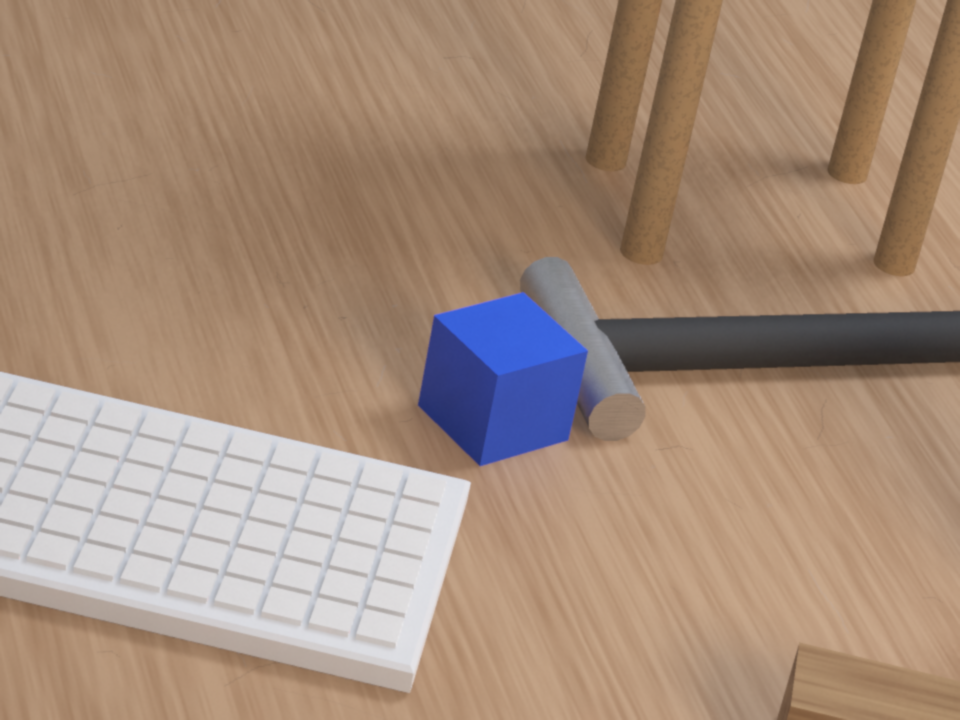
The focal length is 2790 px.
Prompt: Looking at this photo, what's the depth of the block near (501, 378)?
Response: Maybe 1.19 m.

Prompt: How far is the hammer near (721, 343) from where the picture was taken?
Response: That's 1.29 m.

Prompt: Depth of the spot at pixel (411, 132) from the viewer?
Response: 1.45 m from the camera.

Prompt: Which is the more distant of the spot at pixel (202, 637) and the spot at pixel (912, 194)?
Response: The spot at pixel (912, 194) is more distant.

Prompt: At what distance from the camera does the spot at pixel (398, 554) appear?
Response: It's about 1.14 m away.

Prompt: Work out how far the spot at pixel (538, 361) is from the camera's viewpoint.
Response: 1.21 m, roughly.

